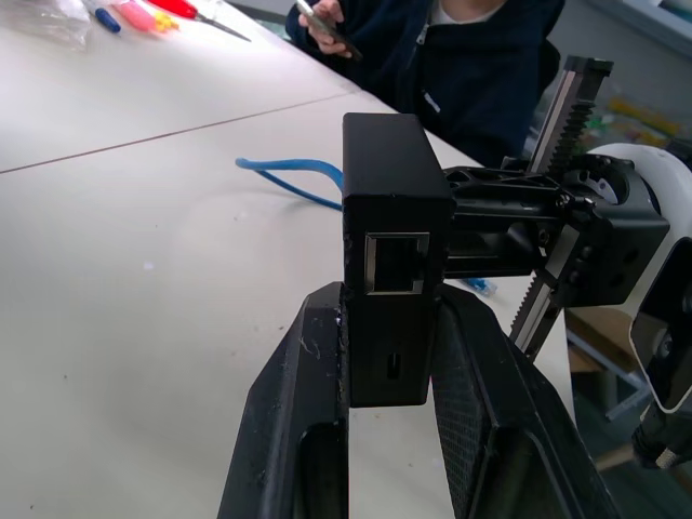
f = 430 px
Report the depth value at point (363, 61).
A. 48.6 centimeters
B. 74.4 centimeters
B. 74.4 centimeters
how far away is point (661, 380) from point (639, 181)
A. 51.0 centimeters
B. 12.5 centimeters
C. 25.2 centimeters
D. 6.2 centimeters
D. 6.2 centimeters
Estimate the camera's range to point (319, 57).
A. 70.9 centimeters
B. 139.7 centimeters
A. 70.9 centimeters
